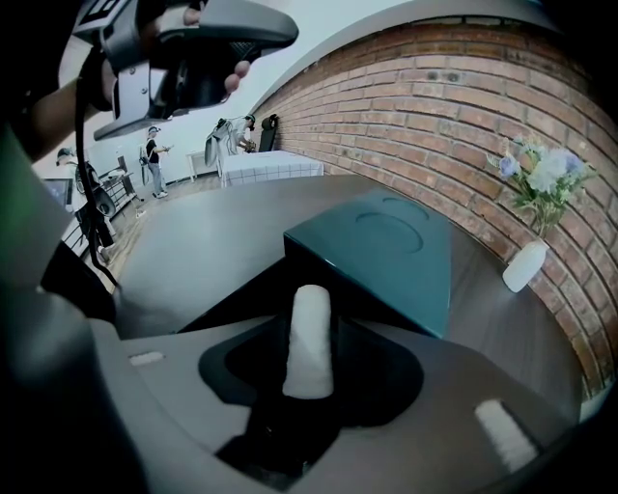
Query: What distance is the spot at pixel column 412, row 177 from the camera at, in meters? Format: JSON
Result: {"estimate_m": 0.422}
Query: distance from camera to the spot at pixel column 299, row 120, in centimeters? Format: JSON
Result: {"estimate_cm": 92.5}
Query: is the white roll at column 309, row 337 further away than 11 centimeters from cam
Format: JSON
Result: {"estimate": false}
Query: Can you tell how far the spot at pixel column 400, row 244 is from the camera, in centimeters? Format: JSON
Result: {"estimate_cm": 12.9}
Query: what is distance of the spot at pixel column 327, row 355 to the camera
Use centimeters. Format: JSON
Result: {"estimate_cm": 8.4}
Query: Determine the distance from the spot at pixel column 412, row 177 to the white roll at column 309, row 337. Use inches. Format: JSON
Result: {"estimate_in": 22.5}
